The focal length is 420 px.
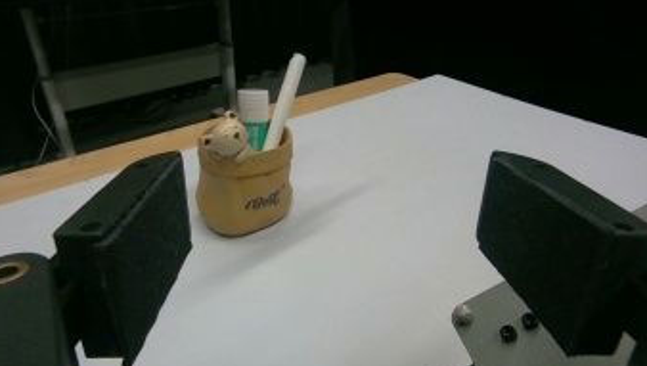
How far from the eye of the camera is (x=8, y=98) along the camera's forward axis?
4.795ft

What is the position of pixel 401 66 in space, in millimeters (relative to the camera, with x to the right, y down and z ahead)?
(275, -416, 1507)

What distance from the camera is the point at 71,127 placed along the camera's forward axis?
1995 mm

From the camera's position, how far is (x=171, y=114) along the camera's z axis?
2.193 meters

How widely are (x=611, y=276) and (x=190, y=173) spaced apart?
0.413m

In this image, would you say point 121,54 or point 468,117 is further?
point 121,54

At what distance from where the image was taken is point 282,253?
337mm

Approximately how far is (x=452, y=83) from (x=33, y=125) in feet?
5.334

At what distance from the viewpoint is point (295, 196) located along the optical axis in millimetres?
410

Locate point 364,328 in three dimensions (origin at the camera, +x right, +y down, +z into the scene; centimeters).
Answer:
(2.7, 9.8, 27.7)

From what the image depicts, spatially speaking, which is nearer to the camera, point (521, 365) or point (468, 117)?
point (521, 365)

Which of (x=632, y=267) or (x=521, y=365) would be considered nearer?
(x=632, y=267)

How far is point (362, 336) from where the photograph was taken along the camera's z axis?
27.2cm

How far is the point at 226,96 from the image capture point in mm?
1999

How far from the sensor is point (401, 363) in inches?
10.06

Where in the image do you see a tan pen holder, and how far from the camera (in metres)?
[242,190], 0.325 metres

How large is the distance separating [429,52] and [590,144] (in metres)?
0.919

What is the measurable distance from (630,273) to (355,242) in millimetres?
284
